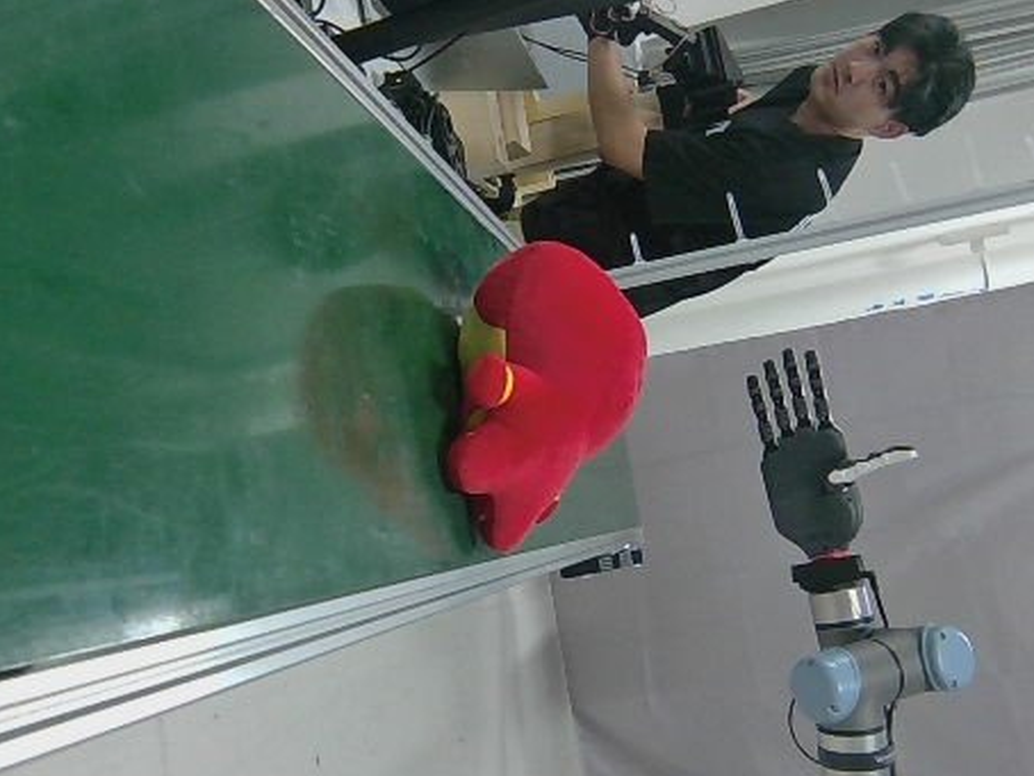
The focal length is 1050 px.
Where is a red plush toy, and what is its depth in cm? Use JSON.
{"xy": [550, 349], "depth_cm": 63.1}
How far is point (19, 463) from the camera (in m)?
0.239
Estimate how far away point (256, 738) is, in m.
0.730
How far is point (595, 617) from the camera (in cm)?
174.7
